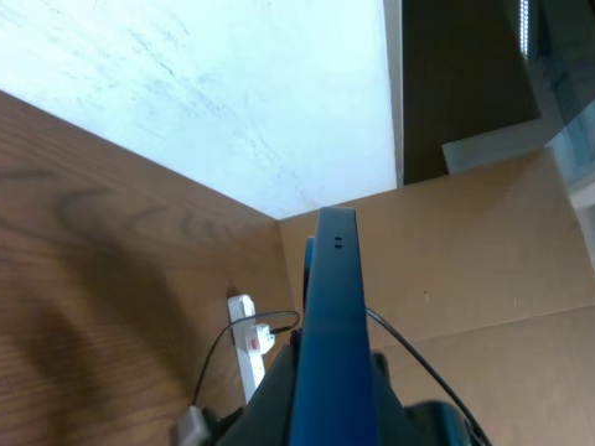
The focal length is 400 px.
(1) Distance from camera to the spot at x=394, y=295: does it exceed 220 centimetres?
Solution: No.
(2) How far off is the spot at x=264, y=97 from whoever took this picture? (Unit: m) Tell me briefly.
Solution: From the lens, the spot at x=264, y=97 is about 0.489 metres away.
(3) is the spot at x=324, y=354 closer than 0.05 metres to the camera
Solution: No.
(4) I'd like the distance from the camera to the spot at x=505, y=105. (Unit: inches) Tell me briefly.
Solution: The spot at x=505, y=105 appears at a camera distance of 36.3 inches.
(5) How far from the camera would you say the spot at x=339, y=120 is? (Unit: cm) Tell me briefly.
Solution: The spot at x=339, y=120 appears at a camera distance of 59.7 centimetres.
